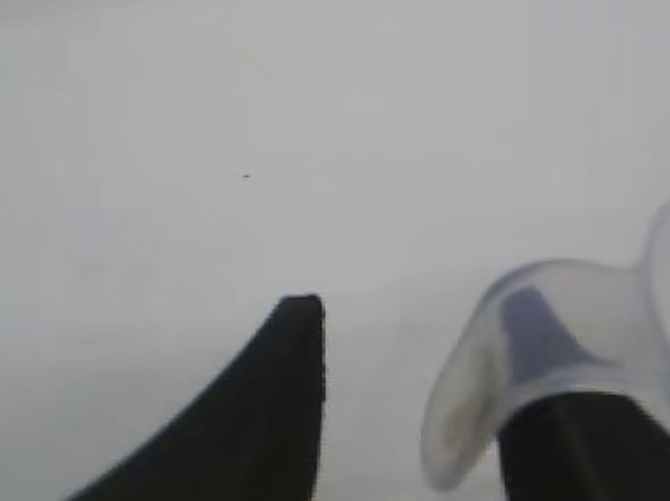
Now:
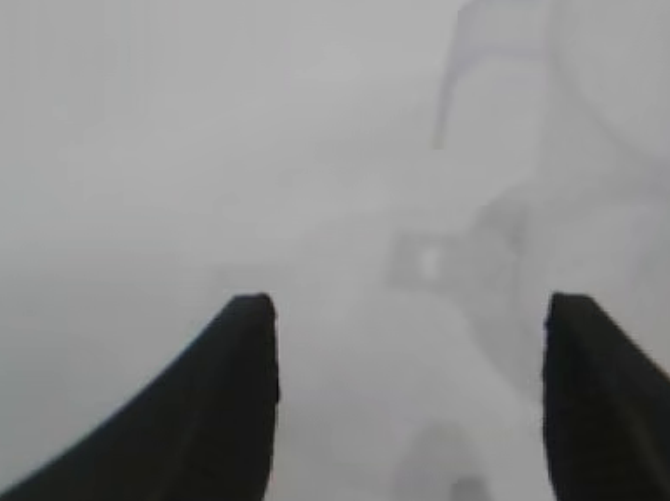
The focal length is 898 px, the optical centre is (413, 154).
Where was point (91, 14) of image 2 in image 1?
[69, 201]
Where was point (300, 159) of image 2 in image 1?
hidden
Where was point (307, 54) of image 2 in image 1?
[323, 257]
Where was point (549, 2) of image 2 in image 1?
[608, 191]
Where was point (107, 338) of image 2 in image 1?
out of view
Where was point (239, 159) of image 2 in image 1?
hidden
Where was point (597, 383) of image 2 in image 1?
on the gripper
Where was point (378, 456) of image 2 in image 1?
out of view
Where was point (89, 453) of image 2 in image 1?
on the gripper
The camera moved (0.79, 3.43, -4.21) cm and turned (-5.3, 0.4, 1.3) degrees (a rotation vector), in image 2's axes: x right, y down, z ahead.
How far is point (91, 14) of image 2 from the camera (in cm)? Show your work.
Same point in image 1: (69, 201)
Lens distortion: small
With the camera's turn undone = (69, 201) rotated by (5.3, -0.4, -1.3) degrees = (62, 126)
Disparity in y = 126 - 14 = 112 px
Pixels from centre = 126 - 154 = -28 px
Depth = (focal length * move down - pixels from centre * move ahead) / disparity = (898 * 3.43 - (-28) * (-4.21)) / 112 = (3080.14 - 117.88) / 112 = 2962.26 / 112 = 26.4 cm
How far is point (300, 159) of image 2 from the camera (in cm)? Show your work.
Same point in image 1: hidden, so can't triangulate
Depth by eye ~ 23.1 cm
